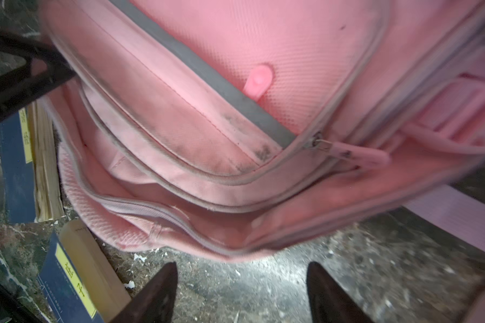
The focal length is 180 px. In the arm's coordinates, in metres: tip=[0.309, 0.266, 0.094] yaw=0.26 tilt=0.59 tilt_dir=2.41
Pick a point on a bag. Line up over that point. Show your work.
Bag: pixel (252, 123)
Spot straight below the gripper: (246, 259)
Offset right in the image ≈ 0.004 m
Offset up in the image ≈ 0.076 m
Image right, in the arm's axes = (cos(yaw), sin(yaw)) = (cos(0.26), sin(0.26)) = (0.966, 0.257)
Image up, in the arm's axes = (-sin(yaw), cos(yaw)) = (-0.257, 0.966)
Move = offset right · image right + offset up · image up = 0.004 · (0.966, 0.257) + 0.076 · (-0.257, 0.966) = (-0.016, 0.074) m
Target = tip + move = (0.309, 0.266) + (-0.016, 0.074) = (0.293, 0.340) m
Distance to move = √((-0.016)² + 0.074²) = 0.076 m
Lined up before moving (within 0.02 m)? 0.076 ≥ 0.02, so no
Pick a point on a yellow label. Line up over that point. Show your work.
Yellow label: pixel (78, 286)
Spot straight below the gripper: (246, 259)
Offset right in the image ≈ -0.227 m
Offset up in the image ≈ -0.081 m
Image right, in the arm's axes = (cos(yaw), sin(yaw)) = (cos(0.26), sin(0.26)) = (0.966, 0.257)
Image up, in the arm's axes = (-sin(yaw), cos(yaw)) = (-0.257, 0.966)
Move = offset right · image right + offset up · image up = -0.227 · (0.966, 0.257) + (-0.081) · (-0.257, 0.966) = (-0.198, -0.137) m
Target = tip + move = (0.309, 0.266) + (-0.198, -0.137) = (0.111, 0.129) m
Distance to move = √((-0.198)² + (-0.137)²) = 0.241 m
Lined up before moving (within 0.02 m)? 0.241 ≥ 0.02, so no
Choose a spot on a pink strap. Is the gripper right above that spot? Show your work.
Pink strap: pixel (448, 208)
Spot straight below the gripper: (246, 259)
Offset right in the image ≈ 0.124 m
Offset up in the image ≈ 0.026 m
Image right, in the arm's axes = (cos(yaw), sin(yaw)) = (cos(0.26), sin(0.26)) = (0.966, 0.257)
Image up, in the arm's axes = (-sin(yaw), cos(yaw)) = (-0.257, 0.966)
Move = offset right · image right + offset up · image up = 0.124 · (0.966, 0.257) + 0.026 · (-0.257, 0.966) = (0.113, 0.057) m
Target = tip + move = (0.309, 0.266) + (0.113, 0.057) = (0.422, 0.323) m
Distance to move = √(0.113² + 0.057²) = 0.127 m
Lined up (within 0.02 m)? 0.127 ≥ 0.02, so no
